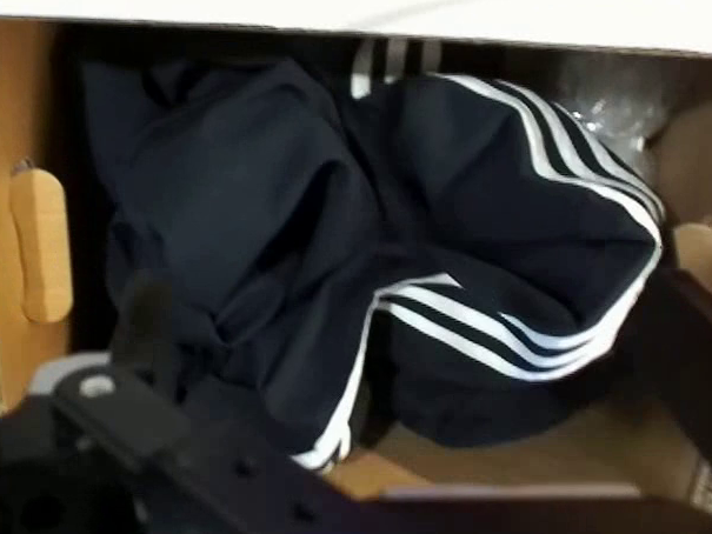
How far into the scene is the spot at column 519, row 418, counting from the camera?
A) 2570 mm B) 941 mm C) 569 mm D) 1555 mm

C) 569 mm

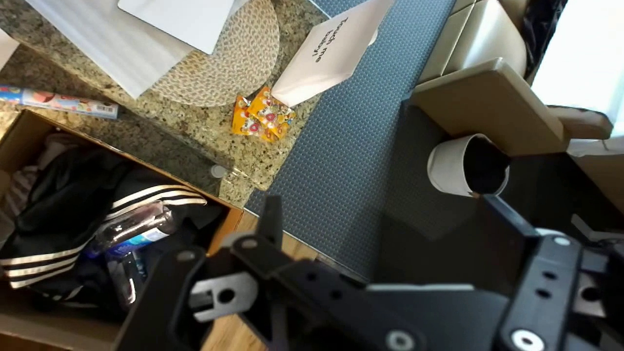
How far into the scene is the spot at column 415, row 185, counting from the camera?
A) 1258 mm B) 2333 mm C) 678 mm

B) 2333 mm

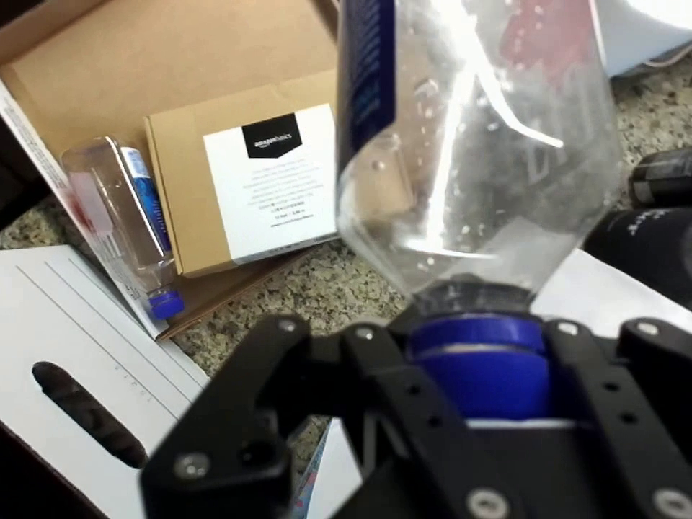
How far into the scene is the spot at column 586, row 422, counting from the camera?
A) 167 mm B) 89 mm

B) 89 mm

